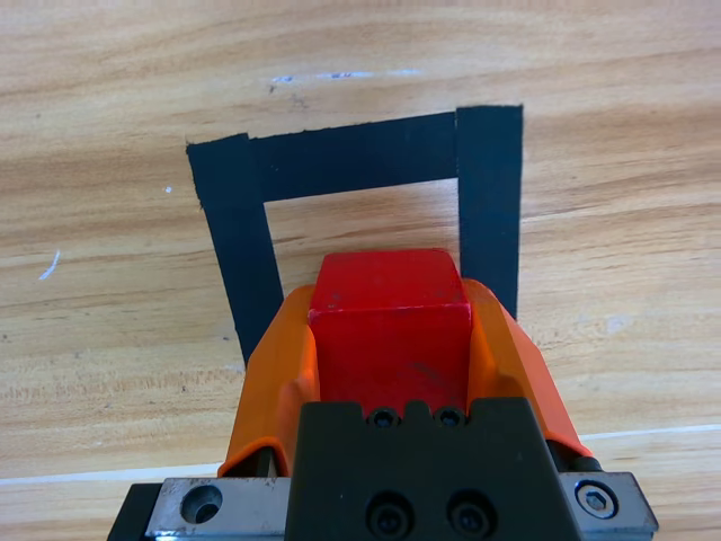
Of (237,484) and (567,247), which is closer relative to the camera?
(237,484)

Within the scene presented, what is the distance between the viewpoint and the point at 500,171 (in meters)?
0.138

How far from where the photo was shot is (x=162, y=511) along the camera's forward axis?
0.073 metres

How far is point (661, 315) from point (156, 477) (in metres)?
0.214

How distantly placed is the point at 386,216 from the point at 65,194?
105mm

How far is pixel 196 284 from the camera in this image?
15.5 centimetres

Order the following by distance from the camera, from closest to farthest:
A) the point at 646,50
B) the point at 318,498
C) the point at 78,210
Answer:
the point at 318,498 → the point at 646,50 → the point at 78,210

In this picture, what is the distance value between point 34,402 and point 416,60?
0.193m

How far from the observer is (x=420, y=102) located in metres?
0.130

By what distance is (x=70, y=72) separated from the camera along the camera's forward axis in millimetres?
129

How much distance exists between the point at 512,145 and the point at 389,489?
108mm

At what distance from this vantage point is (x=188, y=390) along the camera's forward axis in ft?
0.569

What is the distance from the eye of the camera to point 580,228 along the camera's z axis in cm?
14.5

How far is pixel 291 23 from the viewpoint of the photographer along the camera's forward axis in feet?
0.402

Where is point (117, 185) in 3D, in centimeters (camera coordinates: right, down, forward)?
(-7.8, -2.9, 14.2)

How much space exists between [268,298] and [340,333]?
5.4 centimetres

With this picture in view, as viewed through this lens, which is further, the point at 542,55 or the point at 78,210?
the point at 78,210

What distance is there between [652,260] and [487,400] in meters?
0.107

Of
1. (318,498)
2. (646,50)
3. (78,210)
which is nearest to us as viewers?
(318,498)

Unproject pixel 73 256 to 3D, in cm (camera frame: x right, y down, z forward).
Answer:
(-9.9, -0.6, 15.2)

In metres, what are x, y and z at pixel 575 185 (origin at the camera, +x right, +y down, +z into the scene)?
(0.068, -0.028, 0.139)

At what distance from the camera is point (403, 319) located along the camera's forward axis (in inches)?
4.28
